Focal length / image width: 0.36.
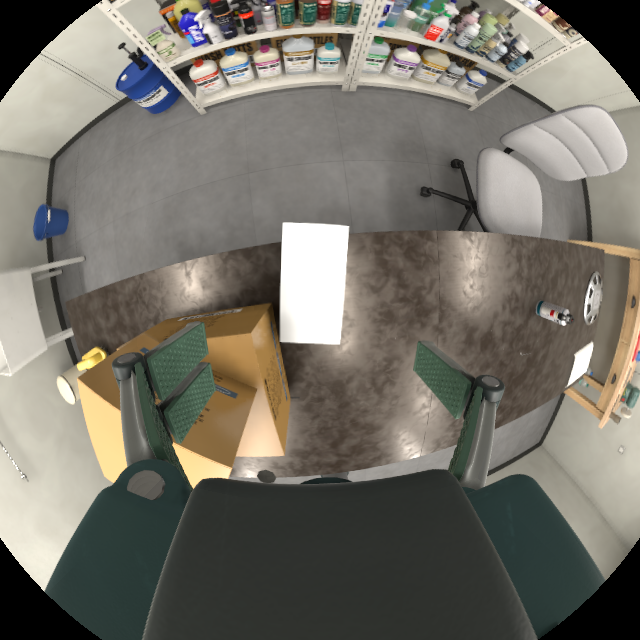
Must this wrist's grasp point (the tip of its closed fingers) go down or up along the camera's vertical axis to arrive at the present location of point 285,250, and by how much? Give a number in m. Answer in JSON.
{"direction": "up", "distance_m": 0.156}

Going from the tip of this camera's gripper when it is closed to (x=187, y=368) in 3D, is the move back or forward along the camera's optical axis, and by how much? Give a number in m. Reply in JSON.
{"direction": "back", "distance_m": 0.040}

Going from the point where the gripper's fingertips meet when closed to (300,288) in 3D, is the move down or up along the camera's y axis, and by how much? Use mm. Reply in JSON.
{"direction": "up", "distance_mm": 88}

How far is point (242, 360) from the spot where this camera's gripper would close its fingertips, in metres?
0.199

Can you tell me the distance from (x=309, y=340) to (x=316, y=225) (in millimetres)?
220

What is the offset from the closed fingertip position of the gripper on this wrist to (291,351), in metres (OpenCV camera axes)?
(-0.063, 0.046, 0.378)

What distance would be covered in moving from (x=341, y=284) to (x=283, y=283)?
108 millimetres

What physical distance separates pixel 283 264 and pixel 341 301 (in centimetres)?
12.9

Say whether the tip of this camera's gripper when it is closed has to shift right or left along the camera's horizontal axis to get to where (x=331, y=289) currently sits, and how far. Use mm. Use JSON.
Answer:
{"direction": "right", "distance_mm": 27}

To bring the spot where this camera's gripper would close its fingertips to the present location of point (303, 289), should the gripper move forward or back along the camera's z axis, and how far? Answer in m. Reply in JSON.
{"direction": "forward", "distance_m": 0.256}

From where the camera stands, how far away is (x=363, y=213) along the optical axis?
110.9 centimetres

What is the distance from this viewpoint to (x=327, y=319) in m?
0.448

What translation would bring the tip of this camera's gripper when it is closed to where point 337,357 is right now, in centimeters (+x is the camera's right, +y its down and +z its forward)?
(4.8, 6.2, 38.8)

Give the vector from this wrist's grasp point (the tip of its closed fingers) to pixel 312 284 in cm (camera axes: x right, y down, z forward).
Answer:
(-0.9, -9.5, 25.5)

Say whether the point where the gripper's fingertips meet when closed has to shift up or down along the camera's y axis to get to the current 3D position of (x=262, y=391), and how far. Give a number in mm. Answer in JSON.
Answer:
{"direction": "down", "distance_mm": 84}

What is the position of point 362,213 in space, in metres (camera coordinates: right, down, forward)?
(0.220, -0.551, 1.109)

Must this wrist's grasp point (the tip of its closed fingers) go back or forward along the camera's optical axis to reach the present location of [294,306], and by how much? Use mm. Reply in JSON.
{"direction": "forward", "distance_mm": 265}

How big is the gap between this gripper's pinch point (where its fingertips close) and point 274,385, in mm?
282

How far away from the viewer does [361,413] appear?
0.616 metres

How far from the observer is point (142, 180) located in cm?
95.7
